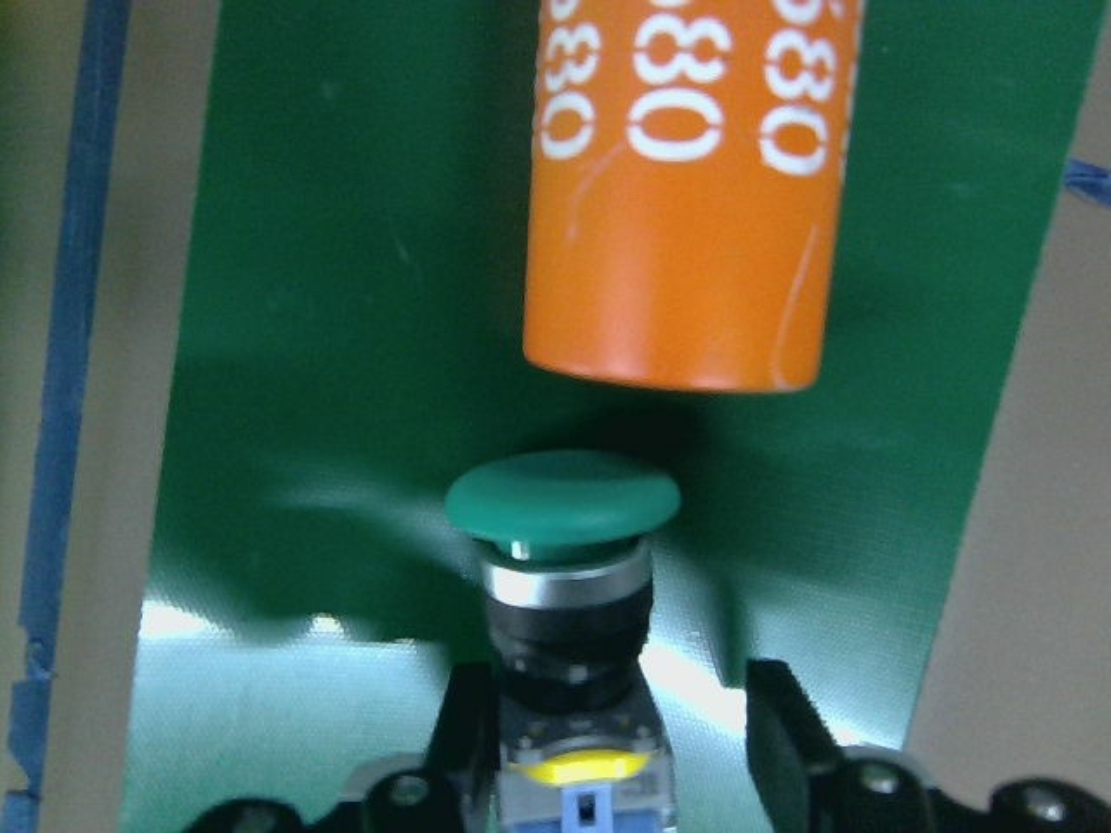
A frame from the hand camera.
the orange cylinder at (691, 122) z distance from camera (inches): 3.9
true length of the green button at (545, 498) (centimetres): 3.6
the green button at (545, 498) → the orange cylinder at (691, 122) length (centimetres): 5.7
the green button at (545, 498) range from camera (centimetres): 12.2
